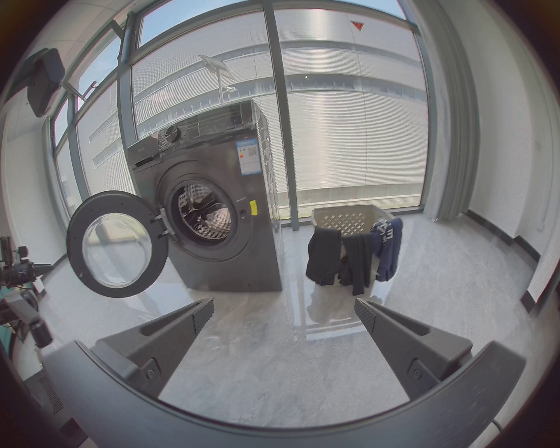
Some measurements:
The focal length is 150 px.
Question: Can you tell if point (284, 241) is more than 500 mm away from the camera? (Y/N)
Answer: Y.

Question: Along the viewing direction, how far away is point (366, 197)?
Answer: 1347 mm.

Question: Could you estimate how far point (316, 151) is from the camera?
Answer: 1167 mm.

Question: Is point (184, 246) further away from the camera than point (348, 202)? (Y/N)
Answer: N.

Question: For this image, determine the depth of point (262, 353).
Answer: 486 mm.

